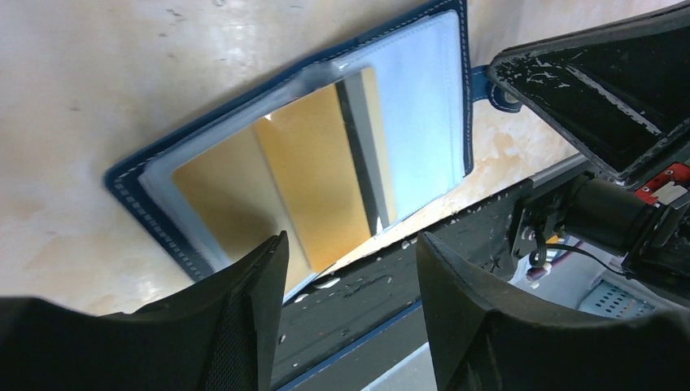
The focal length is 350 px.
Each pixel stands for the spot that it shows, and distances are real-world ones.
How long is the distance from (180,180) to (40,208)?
0.040 metres

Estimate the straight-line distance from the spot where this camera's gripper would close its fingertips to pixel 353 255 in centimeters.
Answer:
5.6

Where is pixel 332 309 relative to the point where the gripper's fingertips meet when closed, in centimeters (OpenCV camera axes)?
(-1.1, 4.9, 6.0)

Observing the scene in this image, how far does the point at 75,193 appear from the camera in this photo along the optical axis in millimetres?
108

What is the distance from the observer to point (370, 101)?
0.148 m

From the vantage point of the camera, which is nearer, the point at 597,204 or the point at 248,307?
the point at 248,307

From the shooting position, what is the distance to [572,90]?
15.9 cm

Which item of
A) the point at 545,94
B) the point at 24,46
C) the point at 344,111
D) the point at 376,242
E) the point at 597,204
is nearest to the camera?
the point at 24,46

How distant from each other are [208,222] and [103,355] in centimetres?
8.9

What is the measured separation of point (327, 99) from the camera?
0.136m

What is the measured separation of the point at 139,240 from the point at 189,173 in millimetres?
34

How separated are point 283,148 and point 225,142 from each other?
2.2 centimetres

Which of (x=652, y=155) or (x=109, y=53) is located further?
(x=652, y=155)

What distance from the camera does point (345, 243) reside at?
17.5 cm

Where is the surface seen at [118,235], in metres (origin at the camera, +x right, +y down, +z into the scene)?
(-0.081, 0.014, 0.121)

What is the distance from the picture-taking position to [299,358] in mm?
208

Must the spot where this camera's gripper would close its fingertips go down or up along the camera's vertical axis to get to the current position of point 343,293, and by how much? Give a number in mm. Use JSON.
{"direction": "down", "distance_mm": 39}

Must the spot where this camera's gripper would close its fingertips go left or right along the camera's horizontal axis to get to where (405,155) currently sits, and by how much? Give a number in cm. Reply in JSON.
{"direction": "right", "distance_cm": 2.7}

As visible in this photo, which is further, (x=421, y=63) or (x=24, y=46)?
(x=421, y=63)

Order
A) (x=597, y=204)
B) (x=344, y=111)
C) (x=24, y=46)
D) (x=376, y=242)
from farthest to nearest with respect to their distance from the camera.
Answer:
1. (x=597, y=204)
2. (x=376, y=242)
3. (x=344, y=111)
4. (x=24, y=46)

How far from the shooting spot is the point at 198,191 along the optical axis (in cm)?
12.2

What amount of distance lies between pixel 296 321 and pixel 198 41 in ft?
0.480

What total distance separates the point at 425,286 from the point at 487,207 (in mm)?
169

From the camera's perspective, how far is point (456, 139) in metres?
0.192

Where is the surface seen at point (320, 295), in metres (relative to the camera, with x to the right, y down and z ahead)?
(-0.017, 0.056, 0.198)

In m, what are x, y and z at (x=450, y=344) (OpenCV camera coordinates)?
(0.027, 0.040, 0.094)

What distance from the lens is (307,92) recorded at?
13.2 cm
